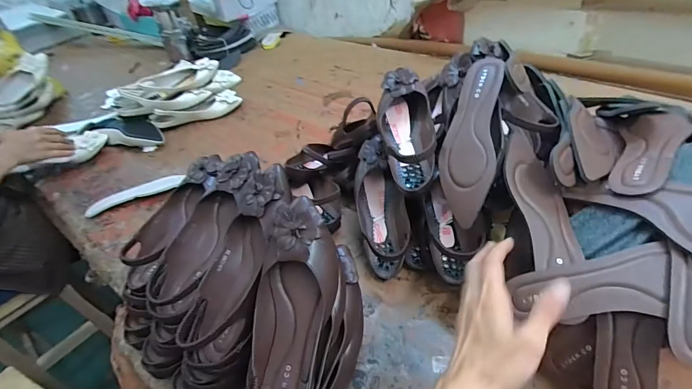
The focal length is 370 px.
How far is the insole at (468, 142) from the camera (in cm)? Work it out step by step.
Edge pixels: (477, 60), (464, 229)
Real size across the line of sight ≈ 23.6 cm
Size in pixels = √((477 − 464)² + (229 − 60)²) = 169 px
Depth = focal length × real size / size in pixels = 370 × 23.6 / 169 = 51.7 cm
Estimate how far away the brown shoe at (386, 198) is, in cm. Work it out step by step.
Edge pixels: (367, 139), (395, 276)
Real size across the line of sight ≈ 24.8 cm
Size in pixels = √((395 − 367)² + (276 − 139)²) = 140 px
Depth = focal length × real size / size in pixels = 370 × 24.8 / 140 = 65.5 cm
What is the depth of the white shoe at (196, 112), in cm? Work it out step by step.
Edge pixels: (151, 123), (242, 98)
Real size across the line of sight ≈ 28.9 cm
Size in pixels = √((242 − 151)² + (123 − 98)²) = 94 px
Depth = focal length × real size / size in pixels = 370 × 28.9 / 94 = 113.8 cm
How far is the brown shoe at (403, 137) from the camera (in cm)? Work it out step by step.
Edge pixels: (393, 69), (422, 190)
Real size across the line of sight ≈ 20.0 cm
Size in pixels = √((422 − 393)² + (190 − 69)²) = 124 px
Depth = focal length × real size / size in pixels = 370 × 20.0 / 124 = 59.7 cm
